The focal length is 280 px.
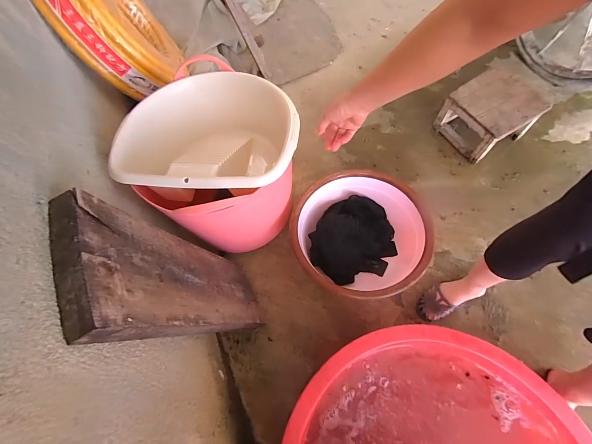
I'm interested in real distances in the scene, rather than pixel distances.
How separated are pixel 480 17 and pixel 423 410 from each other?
76.3cm

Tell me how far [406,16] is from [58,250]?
1802 millimetres

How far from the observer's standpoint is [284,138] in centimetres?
84.1

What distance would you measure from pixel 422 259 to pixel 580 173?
74.9 cm

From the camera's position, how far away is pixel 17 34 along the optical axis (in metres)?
0.591

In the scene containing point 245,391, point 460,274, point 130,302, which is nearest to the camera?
point 130,302

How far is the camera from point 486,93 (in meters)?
0.996

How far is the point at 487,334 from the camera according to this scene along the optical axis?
2.658 ft

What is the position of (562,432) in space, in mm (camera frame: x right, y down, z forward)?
(571, 450, 601)

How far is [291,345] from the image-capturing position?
2.716 feet

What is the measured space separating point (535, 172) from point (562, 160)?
11.5 cm

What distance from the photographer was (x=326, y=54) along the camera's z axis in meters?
1.406

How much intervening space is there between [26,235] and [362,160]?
1.017 metres

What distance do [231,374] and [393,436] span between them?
0.413 meters

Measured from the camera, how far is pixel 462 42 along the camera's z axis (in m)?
0.328

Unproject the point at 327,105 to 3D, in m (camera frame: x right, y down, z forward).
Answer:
(0.146, -0.543, 1.305)

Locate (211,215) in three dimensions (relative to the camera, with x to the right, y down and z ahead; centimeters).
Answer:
(-25.8, -1.9, 85.5)

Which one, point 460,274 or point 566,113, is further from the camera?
point 566,113

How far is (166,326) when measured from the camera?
0.482 meters

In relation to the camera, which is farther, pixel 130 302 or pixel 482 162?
pixel 482 162

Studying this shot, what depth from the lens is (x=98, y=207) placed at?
1.549 ft

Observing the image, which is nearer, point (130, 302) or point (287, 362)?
point (130, 302)

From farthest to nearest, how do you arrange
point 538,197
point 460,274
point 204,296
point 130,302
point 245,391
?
point 538,197 → point 460,274 → point 245,391 → point 204,296 → point 130,302
